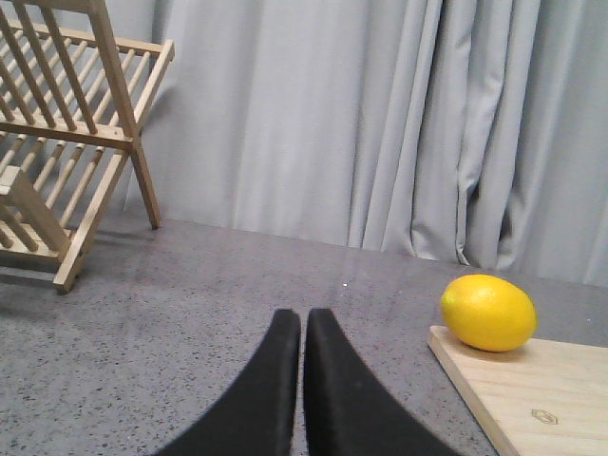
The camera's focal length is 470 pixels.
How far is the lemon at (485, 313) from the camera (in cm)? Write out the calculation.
True size ~ 7.6 cm
Edge pixels: (442, 313), (535, 313)
Apparent size = 535 - 442 = 93 px
Distance = focal length * true size / apparent size = 470 * 7.6 / 93 = 38.4 cm
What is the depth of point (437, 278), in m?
0.682
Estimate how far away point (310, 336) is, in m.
0.100
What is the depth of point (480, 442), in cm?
31.4
